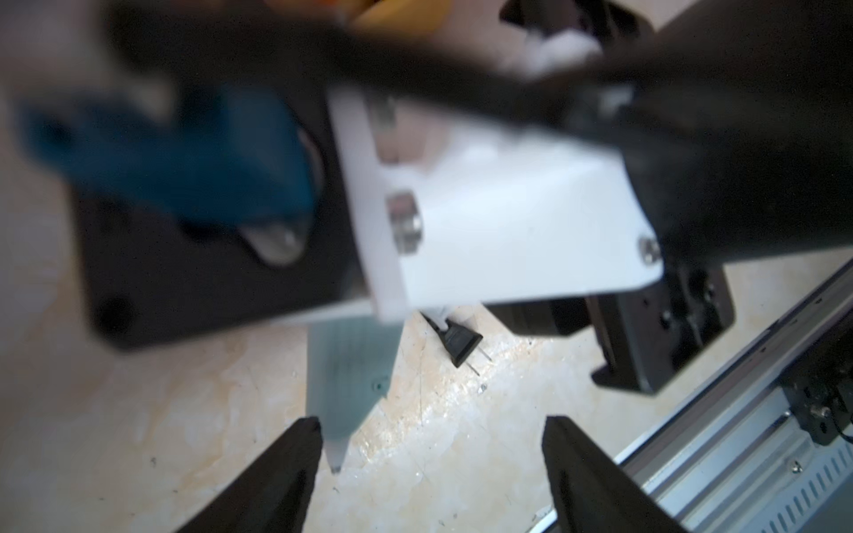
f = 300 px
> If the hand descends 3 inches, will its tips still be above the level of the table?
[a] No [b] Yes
b
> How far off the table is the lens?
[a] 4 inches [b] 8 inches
b
